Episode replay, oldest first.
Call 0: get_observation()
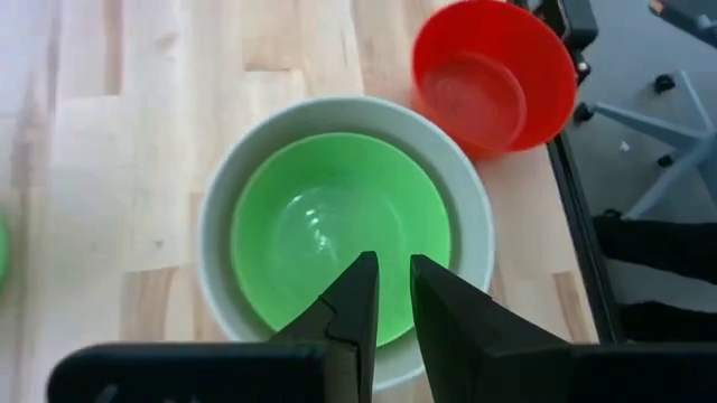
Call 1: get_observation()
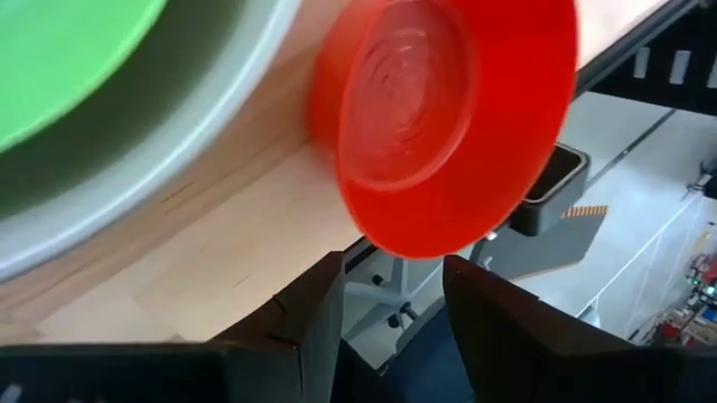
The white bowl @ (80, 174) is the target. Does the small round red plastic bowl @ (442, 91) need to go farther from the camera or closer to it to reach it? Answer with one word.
Closer.
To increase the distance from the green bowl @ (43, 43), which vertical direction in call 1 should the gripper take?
Down.
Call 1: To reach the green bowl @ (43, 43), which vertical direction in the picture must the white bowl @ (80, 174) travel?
Up.
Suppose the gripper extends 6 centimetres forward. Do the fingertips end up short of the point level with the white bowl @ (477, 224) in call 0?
Yes.
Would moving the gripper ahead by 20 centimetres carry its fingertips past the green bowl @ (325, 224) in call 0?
Yes.
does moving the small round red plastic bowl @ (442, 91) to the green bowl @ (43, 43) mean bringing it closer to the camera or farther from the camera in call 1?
Closer.
